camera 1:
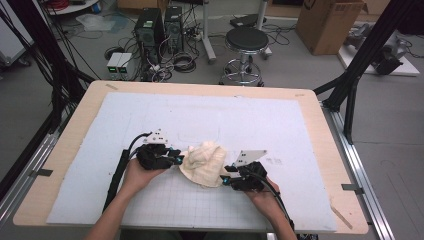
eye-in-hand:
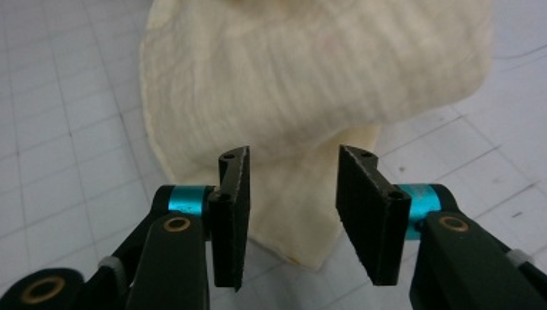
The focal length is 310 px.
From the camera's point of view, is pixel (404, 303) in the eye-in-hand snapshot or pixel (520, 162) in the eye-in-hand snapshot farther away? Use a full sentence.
Of pixel (520, 162) in the eye-in-hand snapshot and pixel (404, 303) in the eye-in-hand snapshot, the camera is farther from pixel (520, 162) in the eye-in-hand snapshot.
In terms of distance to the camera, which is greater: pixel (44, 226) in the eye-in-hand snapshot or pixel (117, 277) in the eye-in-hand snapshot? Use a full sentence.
Between pixel (44, 226) in the eye-in-hand snapshot and pixel (117, 277) in the eye-in-hand snapshot, the greater distance from the camera belongs to pixel (44, 226) in the eye-in-hand snapshot.
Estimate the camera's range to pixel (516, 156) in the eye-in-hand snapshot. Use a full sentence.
In camera coordinates, pixel (516, 156) in the eye-in-hand snapshot has a depth of 135 mm.
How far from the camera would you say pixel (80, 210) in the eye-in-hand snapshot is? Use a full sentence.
Pixel (80, 210) in the eye-in-hand snapshot lies at roughly 122 mm from the camera.
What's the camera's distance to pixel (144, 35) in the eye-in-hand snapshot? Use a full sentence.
Pixel (144, 35) in the eye-in-hand snapshot has a depth from the camera of 177 mm.
